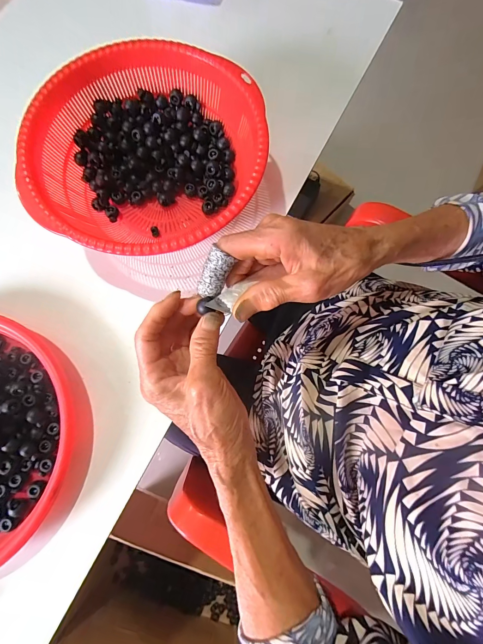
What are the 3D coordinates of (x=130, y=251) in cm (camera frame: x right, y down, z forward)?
(-10.0, -6.4, 27.0)

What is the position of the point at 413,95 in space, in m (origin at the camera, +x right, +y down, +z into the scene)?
(0.804, -1.059, 1.402)

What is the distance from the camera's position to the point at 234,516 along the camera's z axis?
23.6cm

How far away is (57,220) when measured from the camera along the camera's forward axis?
0.276 metres

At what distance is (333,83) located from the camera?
0.491 metres

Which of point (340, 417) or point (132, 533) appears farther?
point (132, 533)

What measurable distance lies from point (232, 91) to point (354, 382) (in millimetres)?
322

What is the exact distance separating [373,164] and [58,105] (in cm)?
171.2

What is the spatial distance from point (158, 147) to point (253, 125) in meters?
0.119

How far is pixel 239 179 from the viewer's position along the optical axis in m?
0.347

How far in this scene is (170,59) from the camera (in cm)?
32.1

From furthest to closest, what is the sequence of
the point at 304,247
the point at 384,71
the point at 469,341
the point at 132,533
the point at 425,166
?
the point at 425,166 → the point at 384,71 → the point at 132,533 → the point at 469,341 → the point at 304,247

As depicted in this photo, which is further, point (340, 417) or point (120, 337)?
point (120, 337)

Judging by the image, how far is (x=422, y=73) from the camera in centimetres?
133.7

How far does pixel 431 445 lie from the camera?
0.206 m

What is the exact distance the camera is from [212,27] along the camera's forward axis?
462 millimetres

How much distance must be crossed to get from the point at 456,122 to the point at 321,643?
6.750ft

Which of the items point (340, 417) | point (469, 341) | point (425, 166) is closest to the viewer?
point (469, 341)

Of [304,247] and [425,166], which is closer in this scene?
[304,247]

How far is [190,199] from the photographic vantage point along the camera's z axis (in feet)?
1.200

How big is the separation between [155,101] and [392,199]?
184.3 cm

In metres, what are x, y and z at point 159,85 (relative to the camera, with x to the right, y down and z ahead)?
(-0.094, -0.268, 0.341)

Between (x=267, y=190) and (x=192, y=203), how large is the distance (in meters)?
0.096
